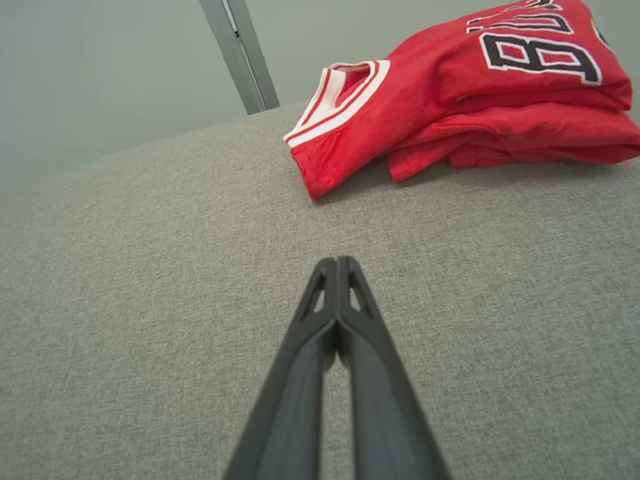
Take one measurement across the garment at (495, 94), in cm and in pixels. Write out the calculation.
True span ≈ 21.2 cm
Endpoints: (284, 136), (624, 70)
Apparent span = √((624 - 284)² + (136 - 70)²) = 346 px
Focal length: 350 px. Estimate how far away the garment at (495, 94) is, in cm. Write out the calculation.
Depth = focal length · true span / apparent span = 350 · 21.2 / 346 = 21.4 cm
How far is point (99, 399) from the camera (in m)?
0.181
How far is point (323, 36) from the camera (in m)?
0.628
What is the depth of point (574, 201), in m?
0.204
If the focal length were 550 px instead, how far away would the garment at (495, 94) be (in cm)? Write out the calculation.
Depth = focal length · true span / apparent span = 550 · 21.2 / 346 = 33.7 cm
